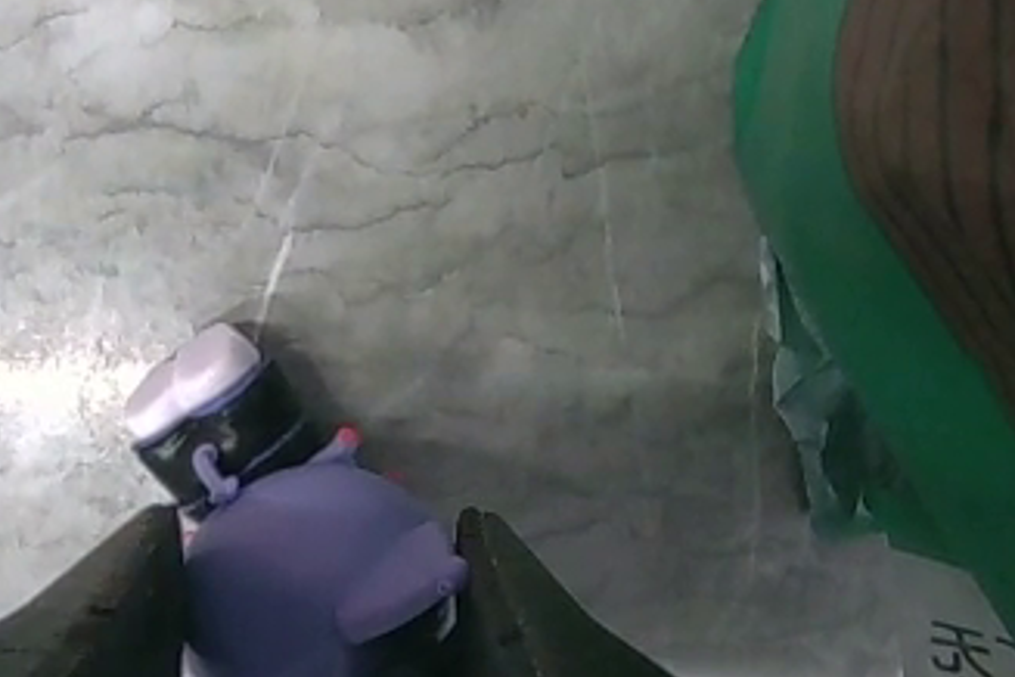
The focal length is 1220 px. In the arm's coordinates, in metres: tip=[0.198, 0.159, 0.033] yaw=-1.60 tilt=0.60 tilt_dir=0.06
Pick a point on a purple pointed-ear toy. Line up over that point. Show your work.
Purple pointed-ear toy: pixel (315, 554)
Where the gripper would land: (318, 542)
Error right in the image ≈ 0.001 m
Error up in the image ≈ 0.004 m
Image right, in the arm's axes = (cos(yaw), sin(yaw)) = (cos(-1.60), sin(-1.60)) = (-0.029, -1.000)
Image up, in the arm's axes = (-sin(yaw), cos(yaw)) = (1.000, -0.029)
Move = error right × image right + error up × image up = 0.001 × (-0.029, -1.000) + 0.004 × (1.000, -0.029) = (0.004, -0.001) m
Target = tip + move = (0.198, 0.159) + (0.004, -0.001) = (0.202, 0.158) m
Length of the move = √(0.004² + (-0.001)²) = 0.004 m
Lined up already (within 0.02 m)? 0.004 < 0.02, so yes
